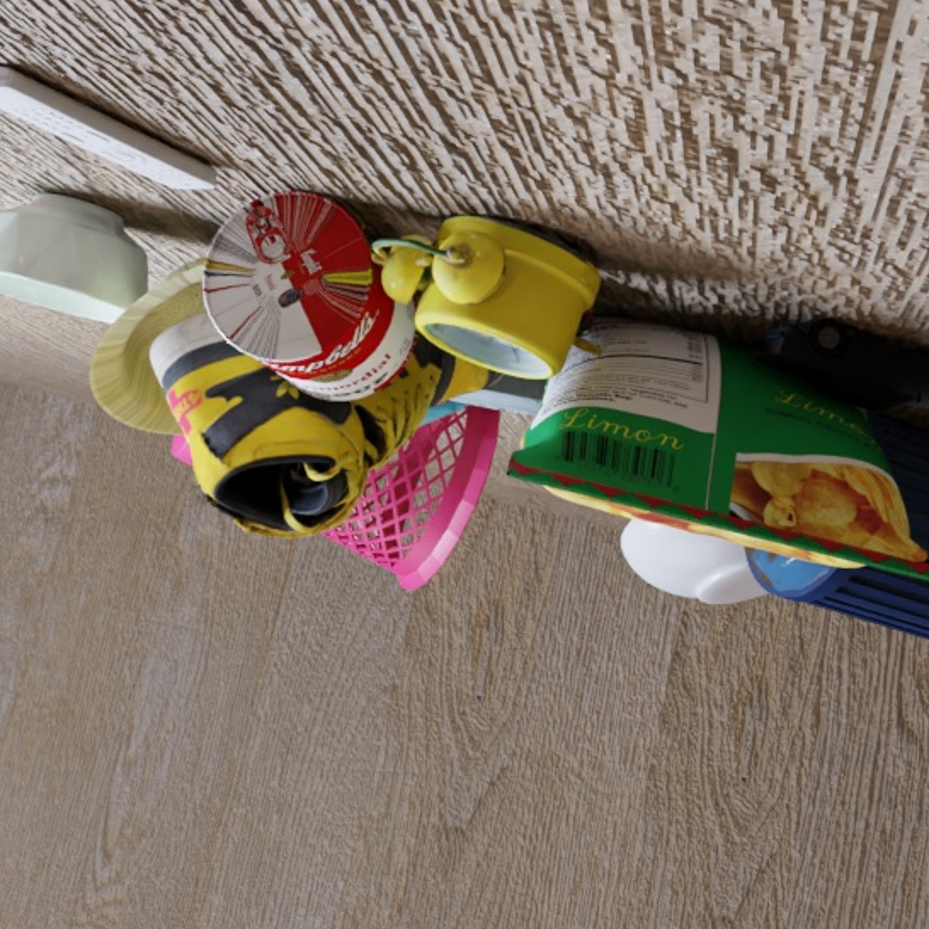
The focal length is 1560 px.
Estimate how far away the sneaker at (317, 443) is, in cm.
92.6
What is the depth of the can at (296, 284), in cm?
81.3
